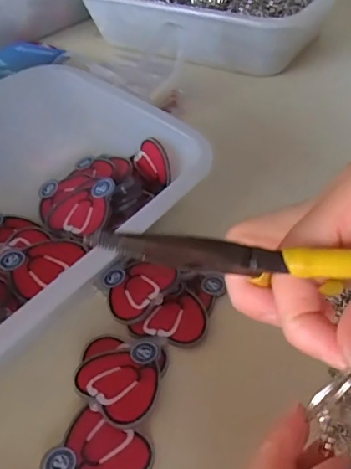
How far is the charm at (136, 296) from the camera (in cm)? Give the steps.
Edges: (103, 281), (176, 281)
True size ≈ 5.0 cm
Size in pixels = 176 − 103 = 73 px
Focal length ≈ 490 px
Depth = focal length × true size / size in pixels = 490 × 5.0 / 73 = 33.6 cm
